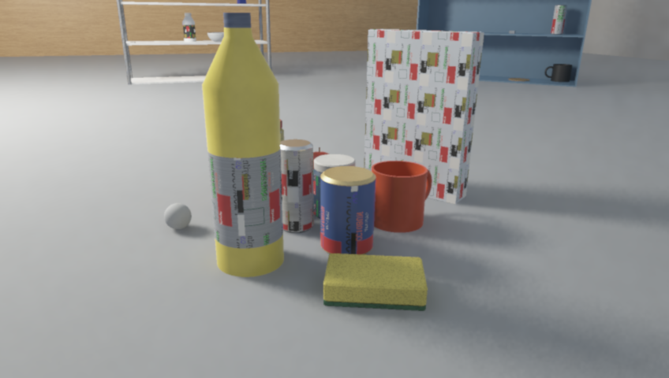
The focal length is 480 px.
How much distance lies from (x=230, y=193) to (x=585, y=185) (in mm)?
719

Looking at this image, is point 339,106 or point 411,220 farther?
point 339,106

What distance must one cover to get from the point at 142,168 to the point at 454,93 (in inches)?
25.82

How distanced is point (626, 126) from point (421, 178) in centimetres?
107.0

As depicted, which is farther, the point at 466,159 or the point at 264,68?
the point at 466,159

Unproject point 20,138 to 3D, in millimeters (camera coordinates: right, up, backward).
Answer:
(-810, 129, -1238)

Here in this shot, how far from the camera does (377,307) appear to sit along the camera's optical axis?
537 millimetres

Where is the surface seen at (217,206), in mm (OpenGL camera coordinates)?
(-142, -21, -581)

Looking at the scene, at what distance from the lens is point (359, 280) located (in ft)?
1.767

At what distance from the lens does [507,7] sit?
8.042 feet

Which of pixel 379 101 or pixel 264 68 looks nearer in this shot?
pixel 264 68

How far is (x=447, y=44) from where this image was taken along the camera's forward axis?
767 millimetres

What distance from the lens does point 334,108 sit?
168.5 cm

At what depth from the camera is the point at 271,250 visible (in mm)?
604

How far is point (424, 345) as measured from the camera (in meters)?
0.480

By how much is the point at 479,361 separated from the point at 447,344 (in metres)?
0.035

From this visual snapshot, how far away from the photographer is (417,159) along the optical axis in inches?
33.68
